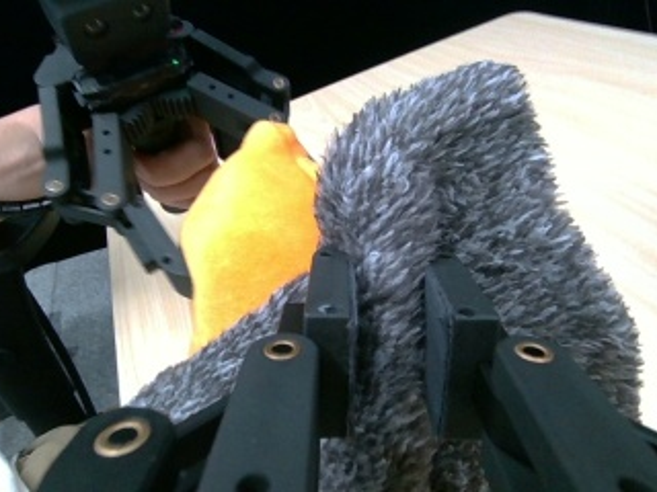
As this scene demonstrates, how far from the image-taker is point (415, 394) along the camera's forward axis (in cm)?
8.8

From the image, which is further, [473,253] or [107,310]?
[107,310]

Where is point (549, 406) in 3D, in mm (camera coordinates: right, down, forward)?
(28, 21, 57)

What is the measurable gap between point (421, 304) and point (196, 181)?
0.600 feet

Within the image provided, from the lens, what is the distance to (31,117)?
0.987 feet

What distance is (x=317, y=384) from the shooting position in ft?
0.20

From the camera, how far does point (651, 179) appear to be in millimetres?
310

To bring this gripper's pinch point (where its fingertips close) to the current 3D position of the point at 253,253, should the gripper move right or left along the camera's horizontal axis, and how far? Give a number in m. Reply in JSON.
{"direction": "left", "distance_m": 0.036}

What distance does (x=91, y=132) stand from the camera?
0.20 meters

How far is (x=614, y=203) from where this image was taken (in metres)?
0.30

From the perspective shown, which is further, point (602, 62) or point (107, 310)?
point (107, 310)

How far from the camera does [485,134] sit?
0.304 feet

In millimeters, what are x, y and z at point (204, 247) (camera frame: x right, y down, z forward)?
(-41, 0, 149)

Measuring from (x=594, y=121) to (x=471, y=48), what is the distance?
0.24 meters

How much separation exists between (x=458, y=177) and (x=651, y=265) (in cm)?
23.2

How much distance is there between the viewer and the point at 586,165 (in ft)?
1.11

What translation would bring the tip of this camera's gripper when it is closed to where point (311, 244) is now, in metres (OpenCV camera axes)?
(-0.017, -0.007, 0.039)

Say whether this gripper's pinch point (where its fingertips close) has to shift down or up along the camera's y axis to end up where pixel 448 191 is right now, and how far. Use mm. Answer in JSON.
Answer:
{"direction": "up", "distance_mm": 18}

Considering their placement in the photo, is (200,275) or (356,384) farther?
(200,275)

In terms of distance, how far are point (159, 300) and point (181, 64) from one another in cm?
19.1

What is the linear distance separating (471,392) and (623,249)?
25.1 centimetres

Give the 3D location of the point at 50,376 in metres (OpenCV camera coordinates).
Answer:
(-0.297, 0.139, 0.479)

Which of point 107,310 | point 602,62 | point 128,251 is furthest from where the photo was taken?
point 107,310

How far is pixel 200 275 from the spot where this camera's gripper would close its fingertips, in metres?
0.07

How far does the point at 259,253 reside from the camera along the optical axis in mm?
149

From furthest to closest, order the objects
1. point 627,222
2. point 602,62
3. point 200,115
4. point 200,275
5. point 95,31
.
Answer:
point 602,62, point 627,222, point 200,115, point 95,31, point 200,275
